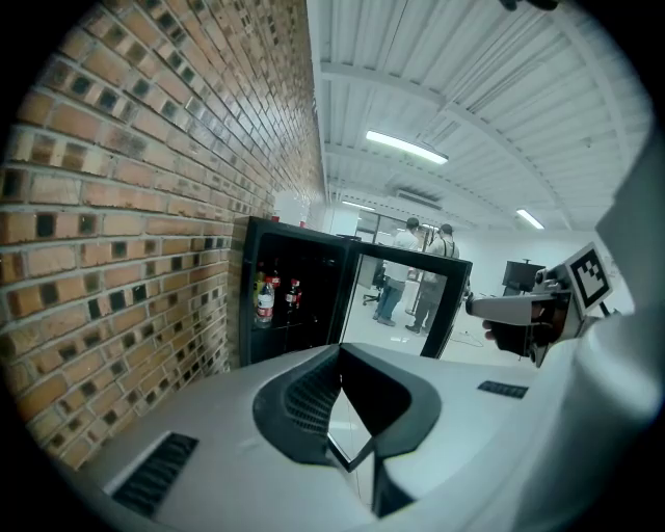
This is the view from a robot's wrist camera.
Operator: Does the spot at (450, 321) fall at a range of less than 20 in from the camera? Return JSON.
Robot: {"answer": true}
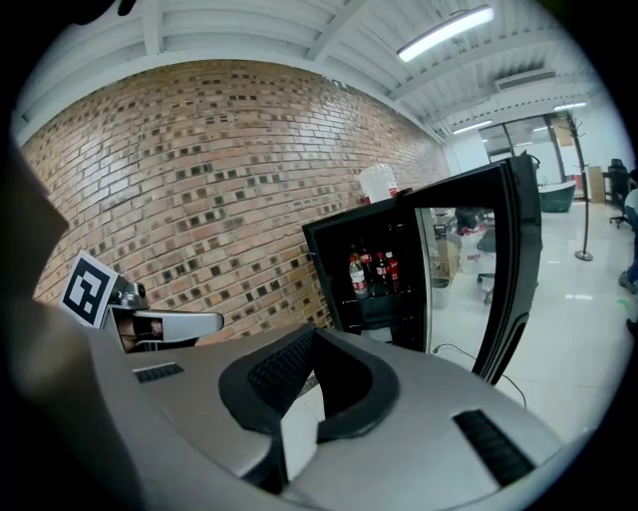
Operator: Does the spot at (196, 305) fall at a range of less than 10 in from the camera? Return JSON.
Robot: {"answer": false}
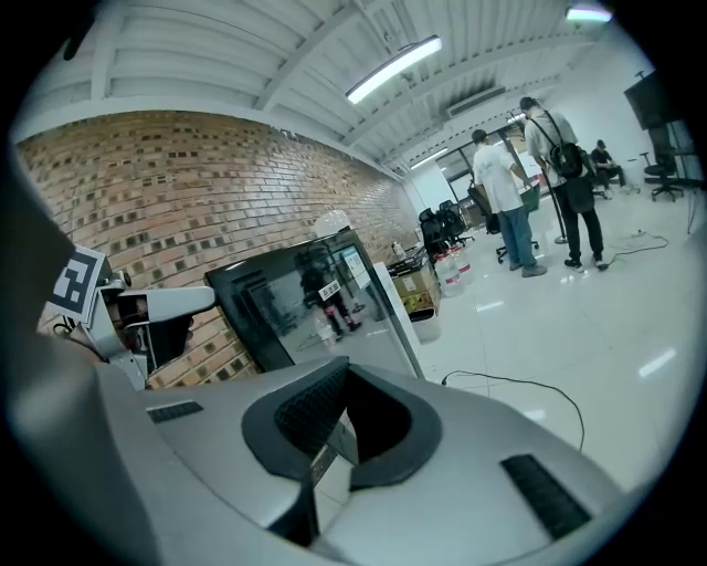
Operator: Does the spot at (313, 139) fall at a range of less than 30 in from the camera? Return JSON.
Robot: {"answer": false}
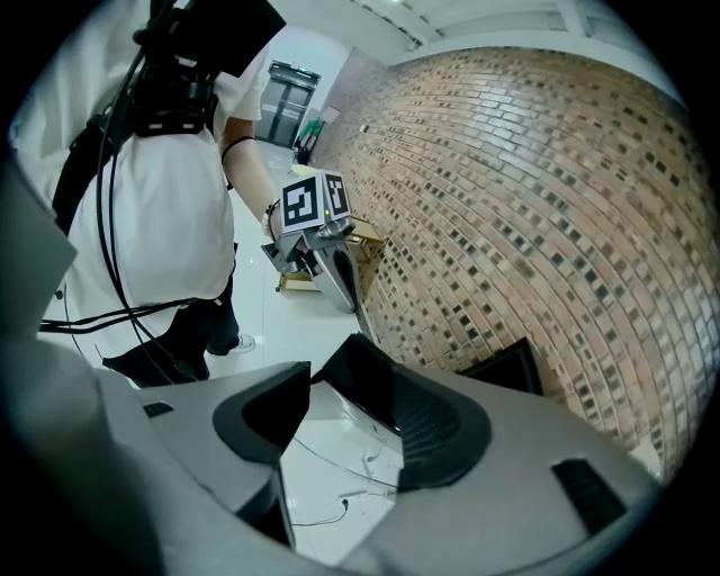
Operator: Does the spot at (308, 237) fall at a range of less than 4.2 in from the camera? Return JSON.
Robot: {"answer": false}
